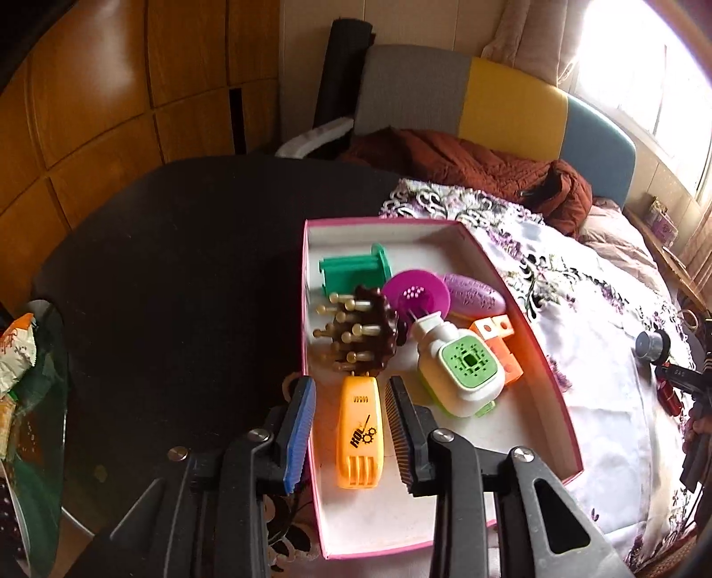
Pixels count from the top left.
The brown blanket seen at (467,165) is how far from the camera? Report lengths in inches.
23.9 inches
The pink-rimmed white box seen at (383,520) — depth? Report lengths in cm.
13.3 centimetres
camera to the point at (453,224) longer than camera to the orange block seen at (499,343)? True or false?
true
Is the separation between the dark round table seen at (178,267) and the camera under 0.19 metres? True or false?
false
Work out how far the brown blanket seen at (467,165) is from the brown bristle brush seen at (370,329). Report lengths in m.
0.666 metres
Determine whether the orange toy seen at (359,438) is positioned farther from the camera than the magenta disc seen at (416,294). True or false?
false
